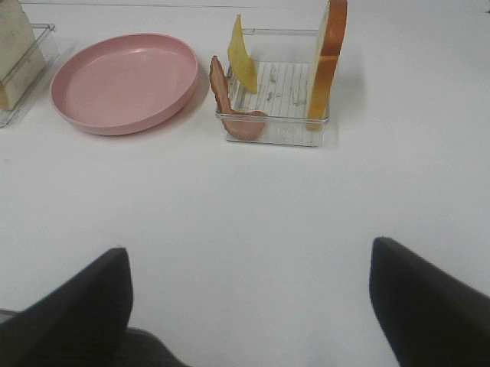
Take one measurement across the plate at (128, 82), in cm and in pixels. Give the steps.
Actual size ≈ 19.9 cm
Edges: (52, 103), (197, 66)
Apparent size = sqrt((197 - 52)^2 + (103 - 66)^2) = 150 px
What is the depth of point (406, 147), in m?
0.463
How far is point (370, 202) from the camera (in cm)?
41.6
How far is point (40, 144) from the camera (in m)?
0.504
